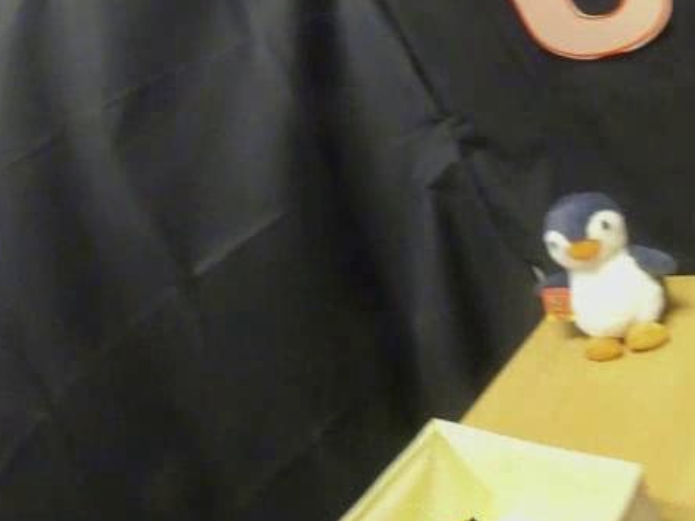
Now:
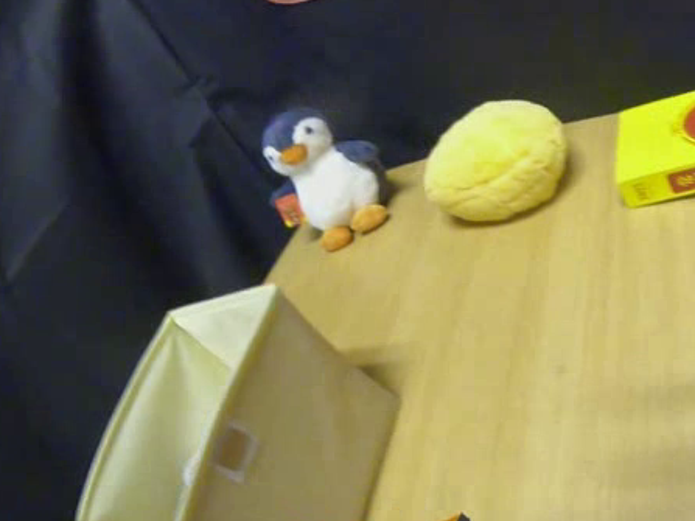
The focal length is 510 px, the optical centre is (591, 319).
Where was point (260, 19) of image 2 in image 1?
[527, 65]
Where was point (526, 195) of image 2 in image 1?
out of view
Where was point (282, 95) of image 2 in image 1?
[536, 157]
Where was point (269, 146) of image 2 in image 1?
[555, 231]
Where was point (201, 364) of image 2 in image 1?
[446, 491]
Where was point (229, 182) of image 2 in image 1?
[465, 237]
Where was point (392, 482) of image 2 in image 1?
out of view
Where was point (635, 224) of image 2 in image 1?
out of view
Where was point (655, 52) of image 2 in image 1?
out of view
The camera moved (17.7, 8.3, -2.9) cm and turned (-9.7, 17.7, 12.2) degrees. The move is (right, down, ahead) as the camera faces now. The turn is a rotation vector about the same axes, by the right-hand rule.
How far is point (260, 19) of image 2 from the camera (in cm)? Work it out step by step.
Match in image 1: (527, 65)
Lens distortion: too large to triangulate
Depth ≈ 62.1 cm
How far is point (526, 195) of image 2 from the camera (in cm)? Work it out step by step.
Match in image 1: out of view, so can't triangulate
Depth ≈ 53.8 cm
